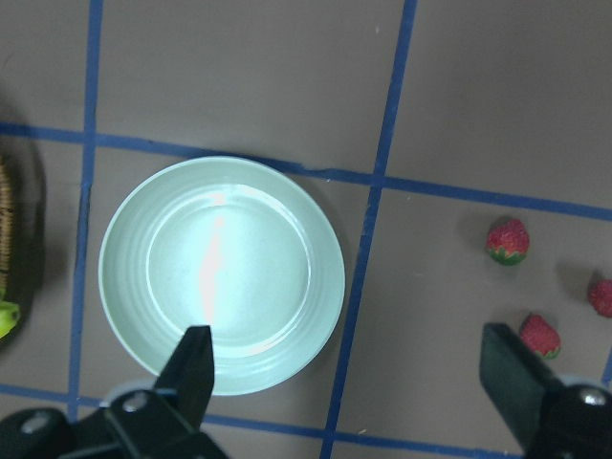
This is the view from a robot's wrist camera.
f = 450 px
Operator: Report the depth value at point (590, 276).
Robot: Estimated at 386 mm.
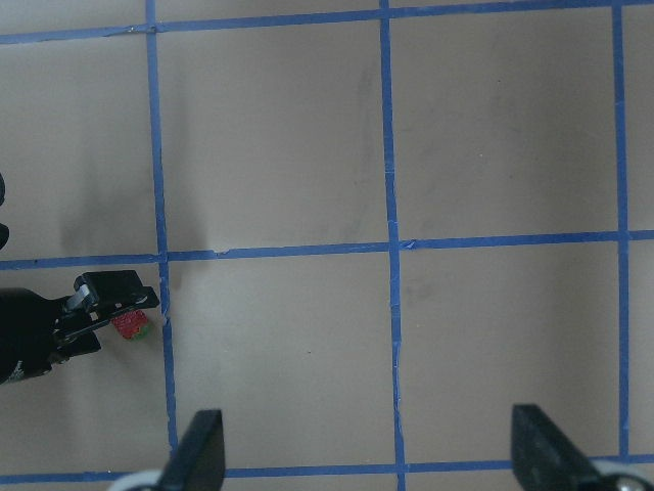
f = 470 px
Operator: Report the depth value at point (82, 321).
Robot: Estimated at 404 mm.
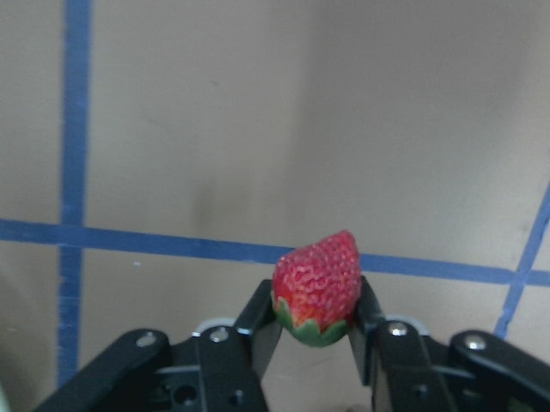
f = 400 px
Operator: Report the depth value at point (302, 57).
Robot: Estimated at 172 mm.
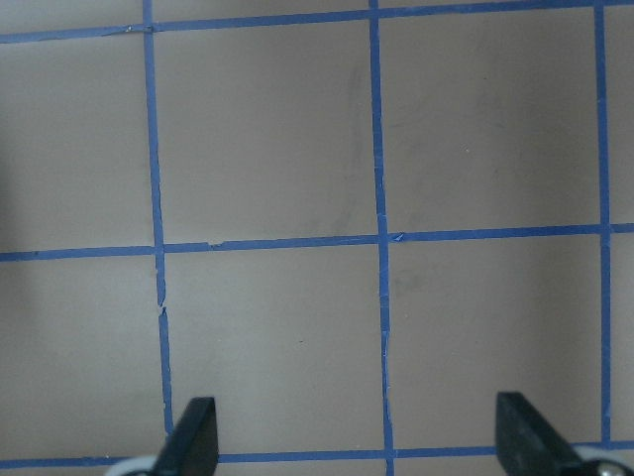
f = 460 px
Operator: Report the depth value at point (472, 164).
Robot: Estimated at 487 mm.
